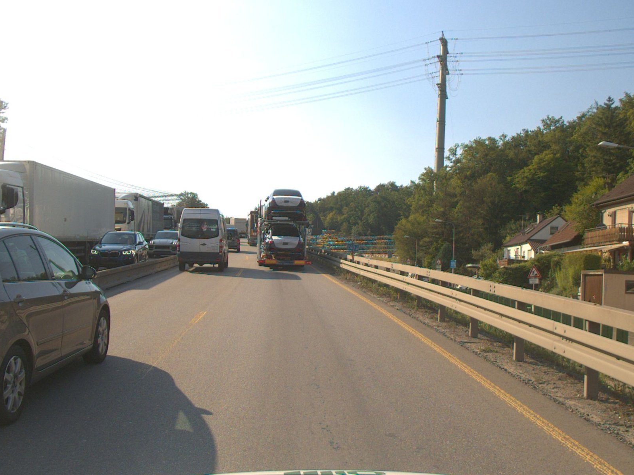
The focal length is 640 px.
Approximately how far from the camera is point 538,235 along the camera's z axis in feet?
244

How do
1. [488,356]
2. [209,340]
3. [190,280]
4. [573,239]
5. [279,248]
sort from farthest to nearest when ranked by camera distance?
[573,239] → [279,248] → [190,280] → [209,340] → [488,356]

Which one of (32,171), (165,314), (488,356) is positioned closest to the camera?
(488,356)

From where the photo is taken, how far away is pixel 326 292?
17853 millimetres

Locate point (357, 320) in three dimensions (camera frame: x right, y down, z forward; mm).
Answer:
(741, 1453, 11747)

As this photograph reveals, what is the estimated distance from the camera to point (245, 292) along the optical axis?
682 inches

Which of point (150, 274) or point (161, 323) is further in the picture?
point (150, 274)

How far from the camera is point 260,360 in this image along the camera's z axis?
790 cm

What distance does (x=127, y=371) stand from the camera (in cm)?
712

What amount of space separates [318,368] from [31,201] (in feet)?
63.3

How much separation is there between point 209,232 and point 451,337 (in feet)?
58.7

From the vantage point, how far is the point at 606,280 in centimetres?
3591

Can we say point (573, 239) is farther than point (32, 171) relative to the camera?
Yes

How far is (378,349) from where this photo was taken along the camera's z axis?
8.80 metres

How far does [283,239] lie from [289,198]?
1.88 meters

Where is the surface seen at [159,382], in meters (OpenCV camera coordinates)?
(-1.64, 1.45, 6.66)

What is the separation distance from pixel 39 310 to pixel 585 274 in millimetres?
38053

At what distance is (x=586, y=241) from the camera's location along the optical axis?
46803 millimetres

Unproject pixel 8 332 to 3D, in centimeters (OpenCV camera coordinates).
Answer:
(-243, 71, 498)

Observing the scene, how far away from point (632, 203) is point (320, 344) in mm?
40581

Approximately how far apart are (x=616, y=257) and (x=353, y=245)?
2843 centimetres

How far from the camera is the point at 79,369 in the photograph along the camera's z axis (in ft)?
22.5

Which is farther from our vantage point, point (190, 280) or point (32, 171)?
point (32, 171)
